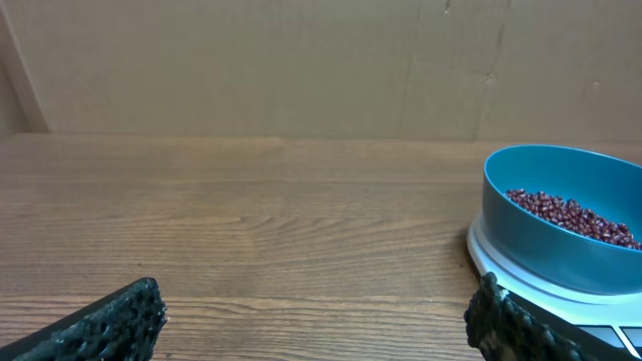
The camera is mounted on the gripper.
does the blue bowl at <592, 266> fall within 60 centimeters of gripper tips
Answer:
Yes.
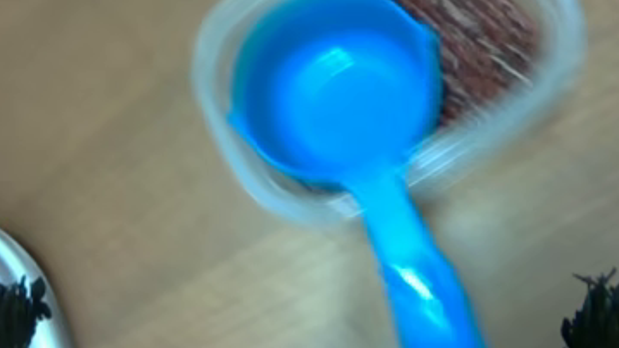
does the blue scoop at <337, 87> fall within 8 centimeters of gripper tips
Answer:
No.
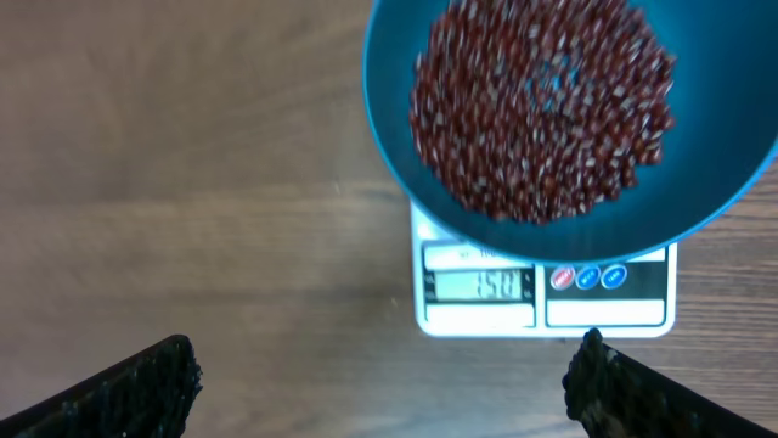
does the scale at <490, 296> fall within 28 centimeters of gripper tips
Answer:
Yes.
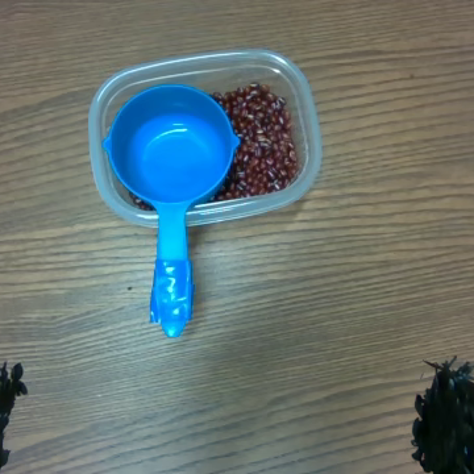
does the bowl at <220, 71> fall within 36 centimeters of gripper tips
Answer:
Yes.
